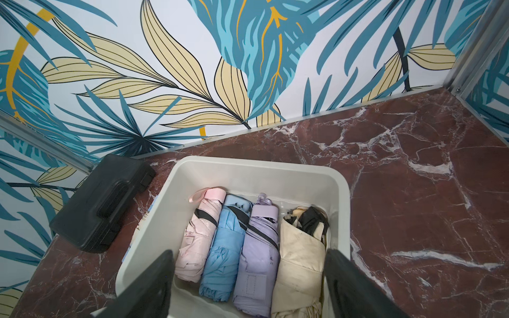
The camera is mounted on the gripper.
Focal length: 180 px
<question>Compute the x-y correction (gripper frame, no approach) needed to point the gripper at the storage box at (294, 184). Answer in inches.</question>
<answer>Right by 2.8 inches / down by 3.2 inches</answer>
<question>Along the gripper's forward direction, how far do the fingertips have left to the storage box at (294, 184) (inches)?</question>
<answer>~7.1 inches</answer>
